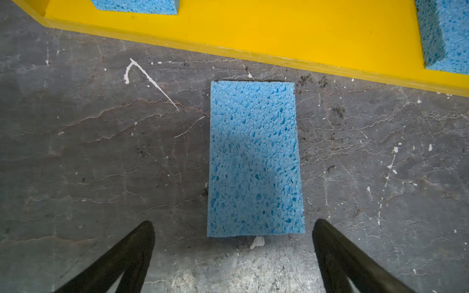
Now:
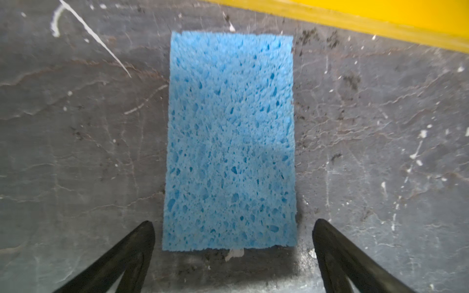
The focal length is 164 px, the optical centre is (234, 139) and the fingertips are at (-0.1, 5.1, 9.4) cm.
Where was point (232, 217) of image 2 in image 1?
[257, 211]
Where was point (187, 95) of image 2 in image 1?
[222, 124]
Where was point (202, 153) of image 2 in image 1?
[234, 165]
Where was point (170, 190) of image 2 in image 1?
[212, 191]
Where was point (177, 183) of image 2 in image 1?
[217, 187]
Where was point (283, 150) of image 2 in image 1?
[291, 162]
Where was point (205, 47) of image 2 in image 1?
[234, 91]
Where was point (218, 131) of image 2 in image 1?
[244, 149]
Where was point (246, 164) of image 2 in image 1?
[265, 172]
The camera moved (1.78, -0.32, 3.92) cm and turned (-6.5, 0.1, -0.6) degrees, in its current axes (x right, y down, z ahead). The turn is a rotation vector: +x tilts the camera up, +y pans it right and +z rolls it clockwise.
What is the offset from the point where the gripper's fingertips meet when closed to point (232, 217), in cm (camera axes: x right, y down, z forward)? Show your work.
Same point in image 1: (257, 211)
Lens distortion: small
With the camera's turn undone = (257, 211) rotated by (6.5, -0.1, 0.6) degrees = (255, 190)
Disparity in y = 190 - 217 = -27 px
Pixels from centre = 190 - 139 = 51 px
Depth = (focal length · move down - pixels from centre · move ahead) / disparity = (164 · (-0.32) - 51 · 3.92) / (-27) = (-52.48 - 199.92) / (-27) = -252.4 / (-27) = 9.3 cm
Right of the camera ≈ -0.1 cm
Down from the camera ≈ 4.1 cm
Offset = (right, down, depth) - fingertips = (-0.1, 4.1, 9.3) - (-0.1, 5.1, 9.4) = (0.0, -1.0, -0.1) cm
If I closed now, would that point be between the fingertips? yes
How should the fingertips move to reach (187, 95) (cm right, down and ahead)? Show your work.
Same point in image 1: (222, 124)
Lens distortion: small
With the camera's turn undone = (222, 124) rotated by (6.5, -0.1, 0.6) degrees = (222, 105)
Disparity in x = 222 - 187 = 35 px
Pixels from centre = 222 - 234 = -12 px
Depth = (focal length · move right - pixels from centre · move ahead) / disparity = (164 · 1.78 - (-12) · 3.92) / 35 = (291.92 - (-47.04)) / 35 = 338.96 / 35 = 9.7 cm
Right of the camera ≈ -2.8 cm
Down from the camera ≈ -2.4 cm
Offset = (right, down, depth) - fingertips = (-2.8, -2.4, 9.7) - (-0.1, 5.1, 9.4) = (-2.7, -7.5, 0.3) cm
If I closed now, would that point be between the fingertips? no
